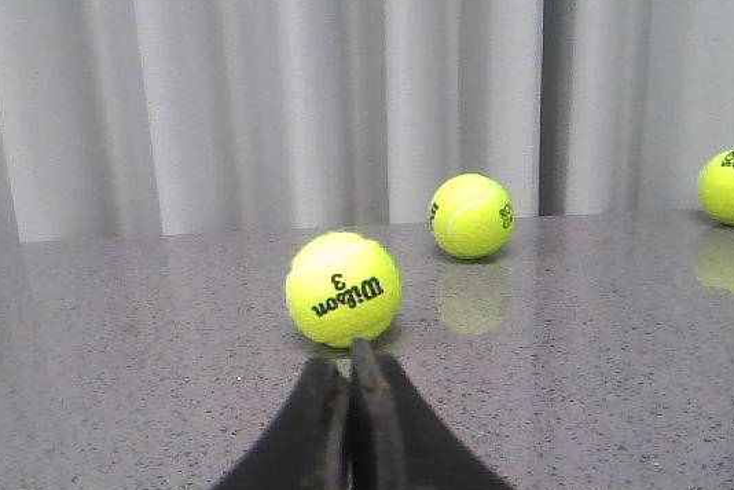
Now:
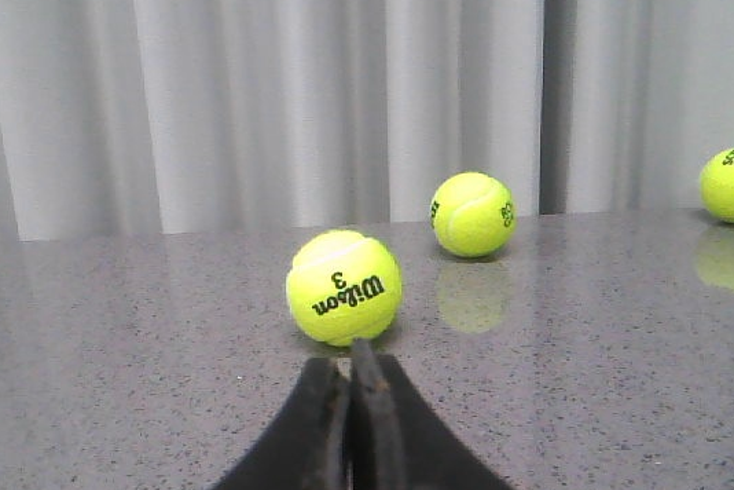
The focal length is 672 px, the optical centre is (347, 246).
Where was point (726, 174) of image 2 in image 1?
[724, 175]
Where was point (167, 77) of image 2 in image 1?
[166, 79]
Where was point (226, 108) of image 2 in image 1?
[225, 109]
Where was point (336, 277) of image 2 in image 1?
[335, 278]
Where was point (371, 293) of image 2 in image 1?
[370, 295]
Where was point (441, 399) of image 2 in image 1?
[440, 400]
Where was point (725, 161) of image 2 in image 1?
[723, 163]
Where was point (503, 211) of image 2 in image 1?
[502, 212]
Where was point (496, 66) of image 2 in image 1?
[495, 68]
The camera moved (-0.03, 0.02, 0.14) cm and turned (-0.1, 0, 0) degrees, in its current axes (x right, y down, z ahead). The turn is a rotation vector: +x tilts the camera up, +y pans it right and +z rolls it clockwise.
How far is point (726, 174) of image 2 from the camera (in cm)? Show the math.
Same point in image 1: (724, 175)
Lens distortion: small
With the camera's turn undone = (724, 175) rotated by (0.1, 0, 0) degrees = (724, 174)
Parallax in x = 724 - 726 = -2 px, too small to triangulate
Depth by eye: about 57.6 cm
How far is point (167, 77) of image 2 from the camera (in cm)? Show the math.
Same point in image 1: (166, 79)
Lens distortion: small
With the camera's turn undone = (166, 79) rotated by (0.1, 0, 0) degrees = (166, 78)
Parallax in x = 166 - 167 = -1 px, too small to triangulate
Depth by eye: about 63.9 cm
